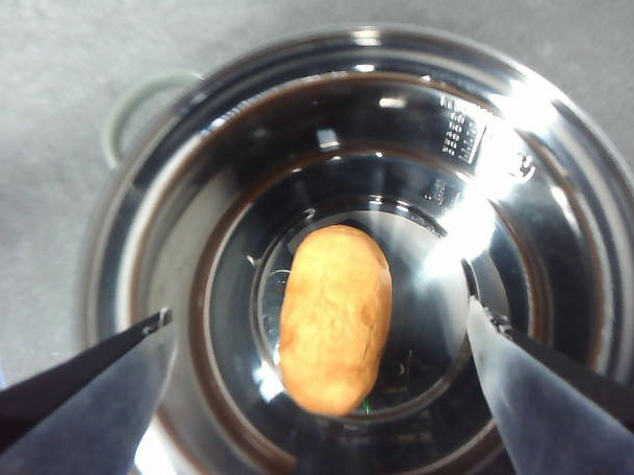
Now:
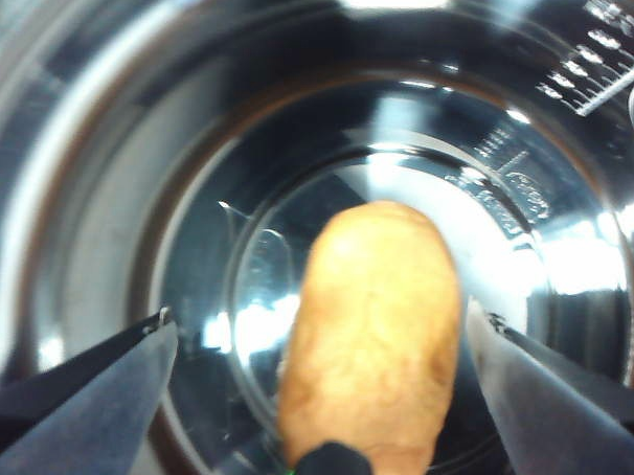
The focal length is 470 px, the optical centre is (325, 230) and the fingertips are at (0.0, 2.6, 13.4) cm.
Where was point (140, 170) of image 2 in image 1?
[196, 224]
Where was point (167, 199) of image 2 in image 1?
[214, 241]
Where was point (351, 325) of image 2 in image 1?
[313, 294]
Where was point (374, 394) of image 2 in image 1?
[327, 333]
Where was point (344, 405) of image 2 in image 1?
[311, 340]
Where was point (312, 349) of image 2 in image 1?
[292, 311]
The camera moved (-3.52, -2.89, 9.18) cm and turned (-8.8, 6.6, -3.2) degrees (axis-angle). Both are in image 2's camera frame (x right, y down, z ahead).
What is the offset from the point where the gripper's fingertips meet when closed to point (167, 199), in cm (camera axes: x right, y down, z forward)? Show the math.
Same point in image 1: (214, 241)
Lens distortion: small
Without the rotation = (214, 241) rotated by (8.8, -6.6, 3.2) degrees = (155, 159)
Disparity in y = 159 - 199 = -40 px
Pixels from centre = 159 - 230 = -71 px
Depth = (focal length * move down - pixels from centre * move ahead) / disparity = (470 * (-2.89) - (-71) * 9.18) / (-40) = (-1358.3 - (-651.78)) / (-40) = -706.52 / (-40) = 17.7 cm
Right of the camera = (x - centre x) * depth / focal length = (167 - 325) * 17.7 / 470 = -6.0 cm
Down from the camera = (y - centre y) * depth / focal length = (199 - 230) * 17.7 / 470 = -1.2 cm
Offset = (right, down, depth) - fingertips = (-6.0, -1.2, 17.7) - (0.0, 2.6, 13.4) = (-6.0, -3.8, 4.3) cm
Would the fingertips close on that exact spot? no
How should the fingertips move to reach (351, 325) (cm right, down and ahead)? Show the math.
Same point in image 1: (313, 294)
Lens distortion: small
Without the rotation = (313, 294) rotated by (8.8, -6.6, 3.2) degrees = (257, 219)
Disparity in y = 219 - 325 = -106 px
Pixels from centre = 219 - 230 = -11 px
Depth = (focal length * move down - pixels from centre * move ahead) / disparity = (470 * (-2.89) - (-11) * 9.18) / (-106) = (-1358.3 - (-100.98)) / (-106) = -1257.32 / (-106) = 11.9 cm
Right of the camera = (x - centre x) * depth / focal length = (351 - 325) * 11.9 / 470 = 0.7 cm
Down from the camera = (y - centre y) * depth / focal length = (325 - 230) * 11.9 / 470 = 2.4 cm
Offset = (right, down, depth) - fingertips = (0.7, 2.4, 11.9) - (0.0, 2.6, 13.4) = (0.7, -0.2, -1.5) cm
Would the fingertips close on that exact spot? yes
